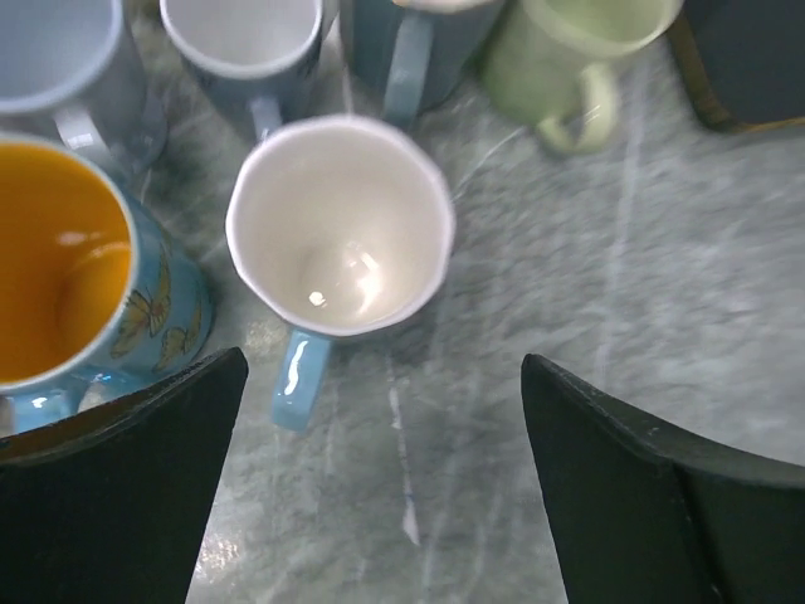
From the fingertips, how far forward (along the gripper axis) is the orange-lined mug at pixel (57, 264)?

Approximately 8.8 centimetres

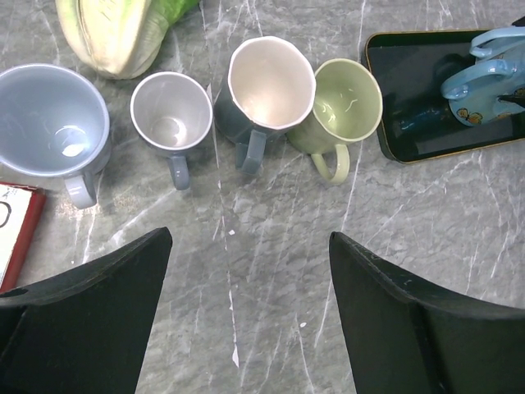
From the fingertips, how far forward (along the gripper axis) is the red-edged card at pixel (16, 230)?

Approximately 6.9 centimetres

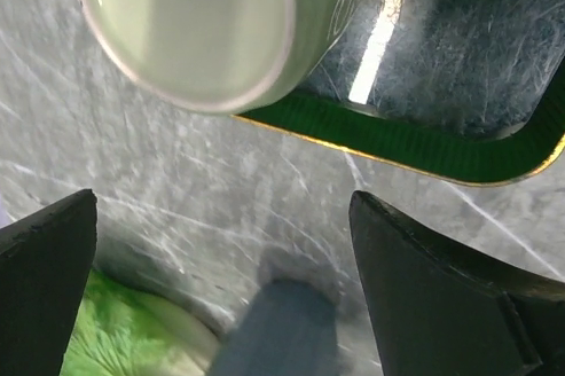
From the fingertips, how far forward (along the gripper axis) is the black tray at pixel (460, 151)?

Approximately 5.0 centimetres

